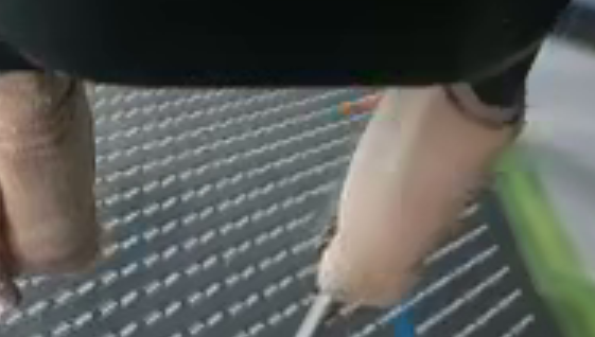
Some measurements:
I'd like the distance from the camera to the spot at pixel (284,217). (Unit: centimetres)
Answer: 52.1 centimeters.
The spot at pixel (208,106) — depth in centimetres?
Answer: Its depth is about 59.0 centimeters.
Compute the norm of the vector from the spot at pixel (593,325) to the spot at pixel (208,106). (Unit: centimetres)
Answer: They're about 25.0 centimeters apart.
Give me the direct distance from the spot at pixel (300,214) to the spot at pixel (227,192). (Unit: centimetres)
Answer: Close to 4.2 centimeters.
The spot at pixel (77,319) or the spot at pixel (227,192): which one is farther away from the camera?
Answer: The spot at pixel (227,192) sits farther back.
